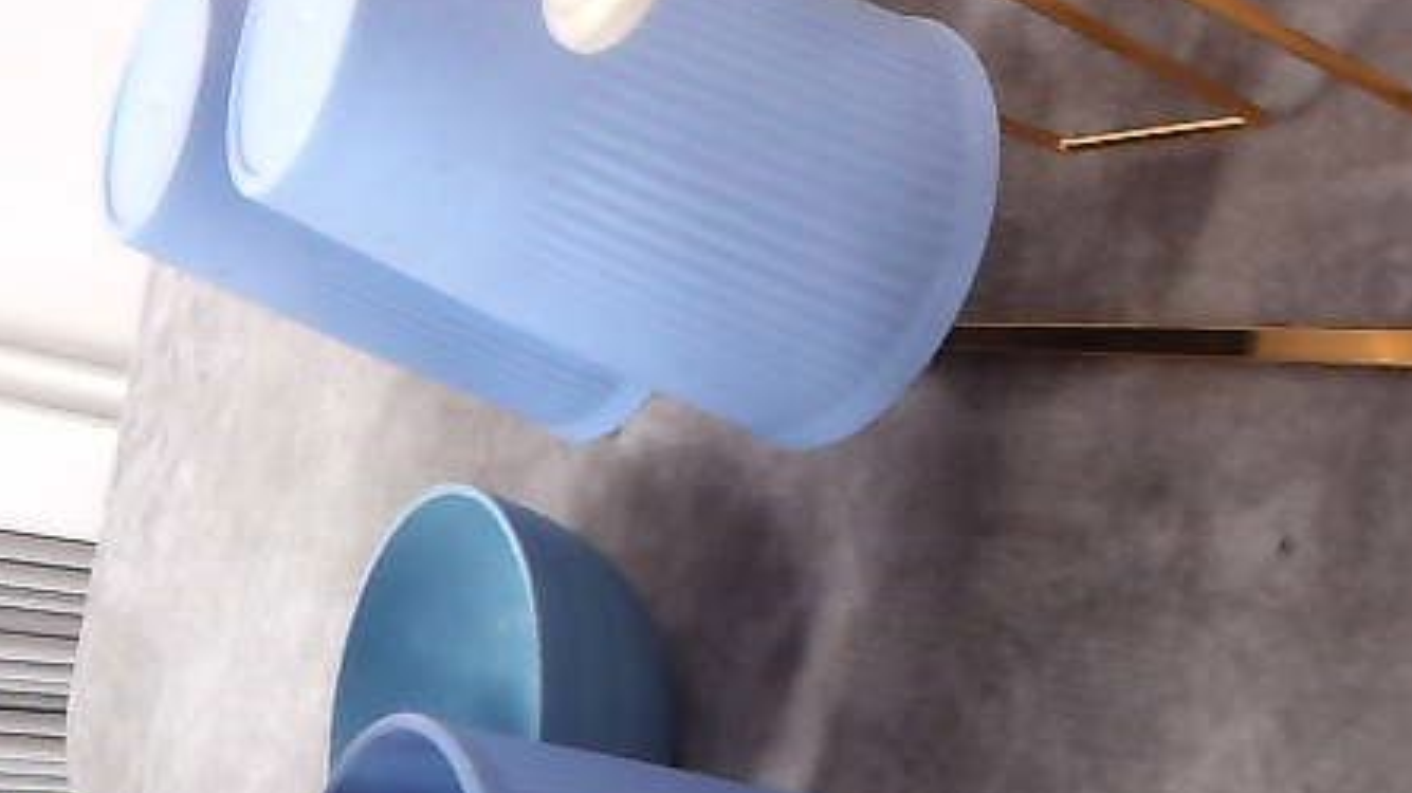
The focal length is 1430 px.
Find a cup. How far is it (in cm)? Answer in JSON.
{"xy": [734, 207], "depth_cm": 22.1}
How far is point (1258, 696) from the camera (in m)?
0.236
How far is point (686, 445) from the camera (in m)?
0.381
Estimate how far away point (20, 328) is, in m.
1.280
